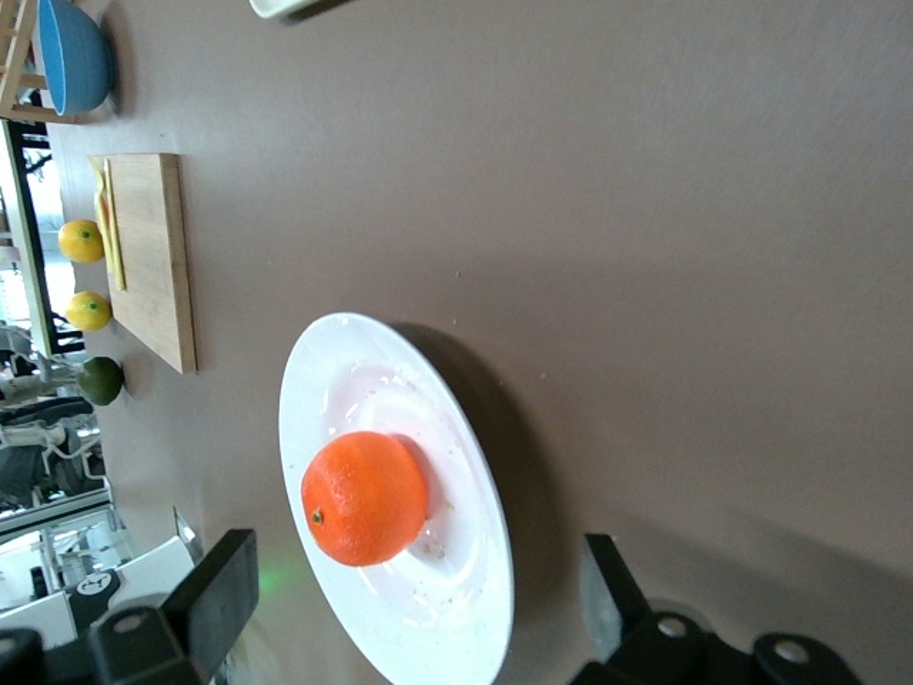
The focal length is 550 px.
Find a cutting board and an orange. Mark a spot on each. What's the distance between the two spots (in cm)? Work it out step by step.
Cutting board: pixel (153, 306), depth: about 66.5 cm
Orange: pixel (363, 484), depth: about 28.3 cm
Difference across the image: about 34.3 cm
Depth difference = 66.5 - 28.3 = 38.2 cm
Straight-line distance = sqrt(difference across the image^2 + depth difference^2) = sqrt(34.3^2 + 38.2^2) = 51.3 cm
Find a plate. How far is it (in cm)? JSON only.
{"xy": [430, 612], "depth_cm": 31.9}
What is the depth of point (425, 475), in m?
0.309
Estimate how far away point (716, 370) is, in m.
0.192
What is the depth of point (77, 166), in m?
0.954
